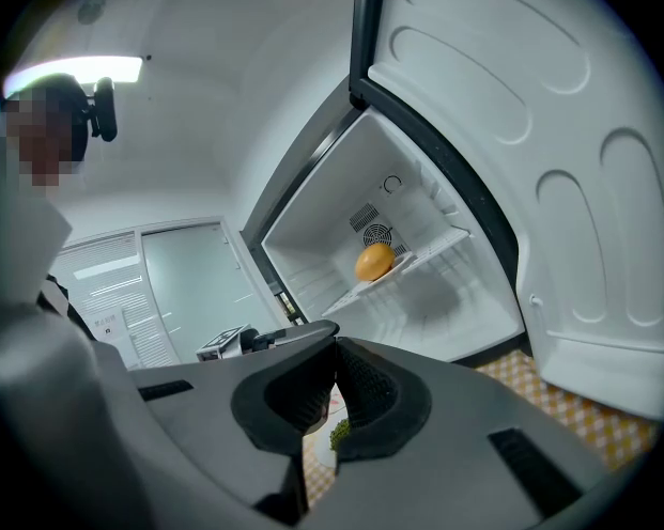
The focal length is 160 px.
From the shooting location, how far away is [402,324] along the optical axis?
1.443ft

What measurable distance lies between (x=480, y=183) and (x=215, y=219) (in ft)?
7.089

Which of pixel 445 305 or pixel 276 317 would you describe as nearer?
pixel 445 305

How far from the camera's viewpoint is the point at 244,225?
1.755m

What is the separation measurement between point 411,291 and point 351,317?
0.188 meters

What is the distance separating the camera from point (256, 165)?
143.3cm

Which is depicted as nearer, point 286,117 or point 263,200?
point 286,117

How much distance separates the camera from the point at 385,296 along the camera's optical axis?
0.481 metres

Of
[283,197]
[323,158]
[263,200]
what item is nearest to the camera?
[323,158]

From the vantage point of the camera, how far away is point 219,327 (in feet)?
4.024

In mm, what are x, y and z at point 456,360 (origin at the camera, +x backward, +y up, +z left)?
(-210, -163, -206)

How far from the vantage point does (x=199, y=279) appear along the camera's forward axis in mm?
1281

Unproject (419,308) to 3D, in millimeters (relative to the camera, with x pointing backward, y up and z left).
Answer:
(-427, -127, -252)

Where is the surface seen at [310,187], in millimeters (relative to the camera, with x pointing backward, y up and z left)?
(-296, 151, 42)

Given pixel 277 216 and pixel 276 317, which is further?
pixel 276 317

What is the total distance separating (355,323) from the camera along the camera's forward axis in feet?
1.489

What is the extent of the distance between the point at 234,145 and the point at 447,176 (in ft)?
7.943

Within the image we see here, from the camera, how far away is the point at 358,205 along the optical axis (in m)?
0.446

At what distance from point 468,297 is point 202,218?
2218mm

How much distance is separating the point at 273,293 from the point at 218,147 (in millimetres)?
2238

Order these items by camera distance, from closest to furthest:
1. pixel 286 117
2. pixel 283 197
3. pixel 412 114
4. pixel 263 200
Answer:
1. pixel 412 114
2. pixel 283 197
3. pixel 286 117
4. pixel 263 200

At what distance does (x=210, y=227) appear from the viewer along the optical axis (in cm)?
157.3

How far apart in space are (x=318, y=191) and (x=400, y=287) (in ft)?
1.127
